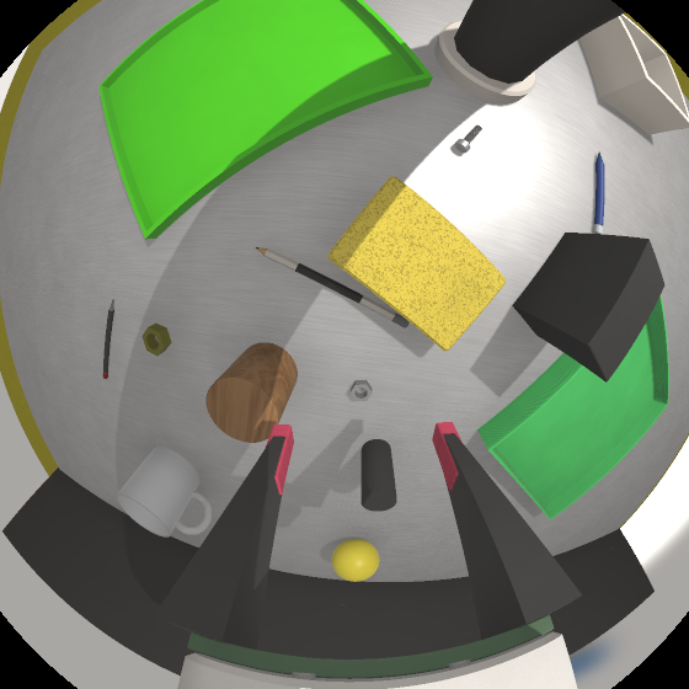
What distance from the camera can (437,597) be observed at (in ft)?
1.15

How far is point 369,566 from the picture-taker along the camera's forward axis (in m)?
0.27

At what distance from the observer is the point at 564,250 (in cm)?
16.2

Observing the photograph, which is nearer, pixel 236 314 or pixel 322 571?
pixel 236 314

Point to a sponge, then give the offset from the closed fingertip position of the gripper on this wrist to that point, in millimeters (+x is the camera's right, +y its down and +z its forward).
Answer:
[417,263], offset (36, -98, 30)

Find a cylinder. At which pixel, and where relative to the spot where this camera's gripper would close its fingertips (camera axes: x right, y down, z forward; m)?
(252, 393), offset (-0.068, -0.016, 0.029)

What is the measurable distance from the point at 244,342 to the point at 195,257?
86mm

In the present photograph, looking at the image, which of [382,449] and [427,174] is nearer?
[427,174]

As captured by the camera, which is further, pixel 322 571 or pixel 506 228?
pixel 322 571

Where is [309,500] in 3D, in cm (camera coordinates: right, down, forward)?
(-4.3, 18.9, 29.1)

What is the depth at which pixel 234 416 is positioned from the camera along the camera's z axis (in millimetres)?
170

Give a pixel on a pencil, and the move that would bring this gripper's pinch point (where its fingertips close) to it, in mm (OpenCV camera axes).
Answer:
[334, 286], offset (-18, -89, 61)

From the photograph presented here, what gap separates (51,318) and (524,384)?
610 mm

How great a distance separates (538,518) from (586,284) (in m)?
0.42

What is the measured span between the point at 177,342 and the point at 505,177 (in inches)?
12.67

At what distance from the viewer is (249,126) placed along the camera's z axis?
0.505 ft

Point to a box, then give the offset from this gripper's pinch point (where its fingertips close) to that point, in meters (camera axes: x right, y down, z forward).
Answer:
[593, 298], offset (0.145, -0.075, -0.017)

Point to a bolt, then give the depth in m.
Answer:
(470, 137), 0.145 m

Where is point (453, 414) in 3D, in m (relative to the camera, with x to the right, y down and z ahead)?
(0.103, 0.066, 0.236)

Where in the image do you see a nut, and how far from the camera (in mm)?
(363,395), 228 mm

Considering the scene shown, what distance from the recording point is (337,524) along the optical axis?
12.16 inches

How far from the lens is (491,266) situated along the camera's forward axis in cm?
16.0

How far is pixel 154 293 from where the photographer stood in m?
0.21
